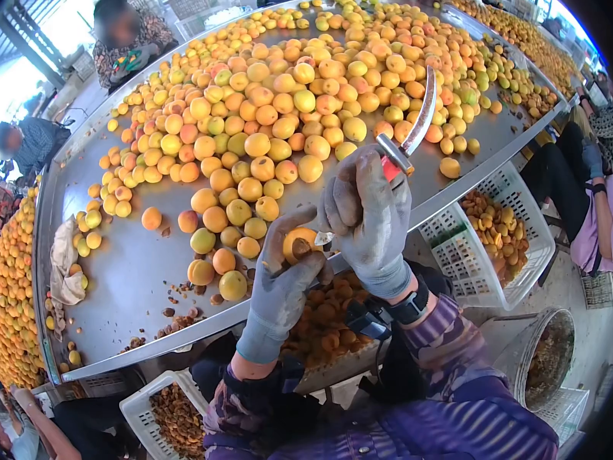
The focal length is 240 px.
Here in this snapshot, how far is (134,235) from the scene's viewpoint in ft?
1.459

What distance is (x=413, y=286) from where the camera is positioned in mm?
222

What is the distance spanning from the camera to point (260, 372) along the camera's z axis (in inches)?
9.32

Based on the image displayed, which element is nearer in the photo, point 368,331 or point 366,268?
point 366,268

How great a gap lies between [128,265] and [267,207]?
36.0 cm

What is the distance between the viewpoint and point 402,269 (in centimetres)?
21.2

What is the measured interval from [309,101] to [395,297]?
37.5cm

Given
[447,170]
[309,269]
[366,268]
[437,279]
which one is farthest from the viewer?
[447,170]

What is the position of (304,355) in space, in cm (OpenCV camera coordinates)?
(0.1, 34.5, 58.6)

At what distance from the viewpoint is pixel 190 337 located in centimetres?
31.7

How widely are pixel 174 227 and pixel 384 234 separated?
43.0 cm

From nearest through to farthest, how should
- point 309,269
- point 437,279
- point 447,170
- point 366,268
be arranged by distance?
point 366,268
point 309,269
point 437,279
point 447,170

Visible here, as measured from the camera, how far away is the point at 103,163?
514 millimetres

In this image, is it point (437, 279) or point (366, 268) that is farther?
point (437, 279)

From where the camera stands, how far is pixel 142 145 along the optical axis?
45.8cm

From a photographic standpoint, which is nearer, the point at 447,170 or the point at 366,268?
the point at 366,268

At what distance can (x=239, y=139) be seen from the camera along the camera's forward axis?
1.441ft

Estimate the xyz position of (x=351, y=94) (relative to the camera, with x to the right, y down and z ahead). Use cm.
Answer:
(9.5, -27.1, 41.1)

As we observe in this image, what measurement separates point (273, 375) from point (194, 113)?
0.495m

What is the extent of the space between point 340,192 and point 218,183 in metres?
0.298

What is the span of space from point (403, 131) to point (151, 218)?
535mm

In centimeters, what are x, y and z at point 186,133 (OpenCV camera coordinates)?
(-25.9, -21.6, 43.8)

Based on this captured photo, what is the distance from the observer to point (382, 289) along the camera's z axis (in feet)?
0.715
